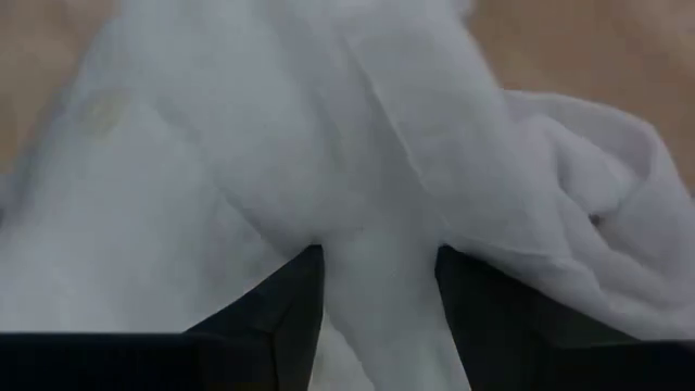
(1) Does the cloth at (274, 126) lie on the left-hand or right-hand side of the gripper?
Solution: Looks like left.
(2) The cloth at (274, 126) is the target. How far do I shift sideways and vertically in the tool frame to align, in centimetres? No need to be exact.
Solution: It's 3 cm left and 4 cm up.
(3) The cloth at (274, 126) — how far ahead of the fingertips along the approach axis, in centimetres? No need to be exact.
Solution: 2 cm ahead.
